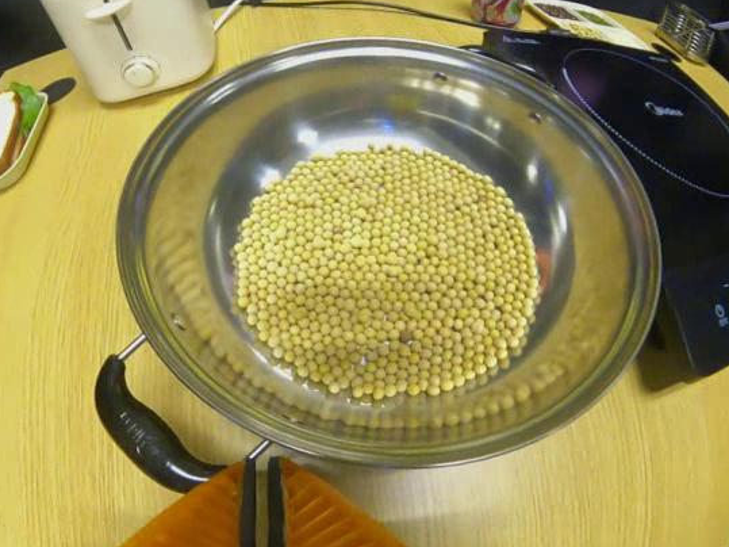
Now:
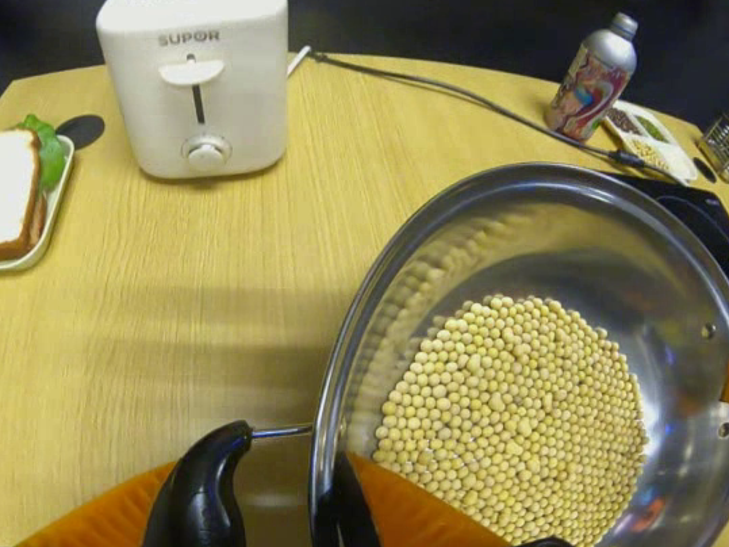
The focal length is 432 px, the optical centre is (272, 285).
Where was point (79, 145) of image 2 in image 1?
[54, 98]
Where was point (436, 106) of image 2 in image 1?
[359, 19]
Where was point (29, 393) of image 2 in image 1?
[4, 272]
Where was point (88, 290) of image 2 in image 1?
[55, 190]
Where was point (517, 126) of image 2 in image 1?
[438, 23]
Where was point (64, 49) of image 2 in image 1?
[42, 36]
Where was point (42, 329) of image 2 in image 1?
[19, 224]
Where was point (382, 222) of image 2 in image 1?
hidden
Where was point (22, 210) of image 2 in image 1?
[4, 141]
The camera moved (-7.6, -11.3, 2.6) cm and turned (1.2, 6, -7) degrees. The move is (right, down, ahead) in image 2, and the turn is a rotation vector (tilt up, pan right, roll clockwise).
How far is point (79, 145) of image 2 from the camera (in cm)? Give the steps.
In image 1: (54, 98)
Lens distortion: too large to triangulate
Depth ≈ 36.1 cm
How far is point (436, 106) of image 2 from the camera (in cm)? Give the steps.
In image 1: (359, 19)
Lens distortion: too large to triangulate
Depth ≈ 40.1 cm
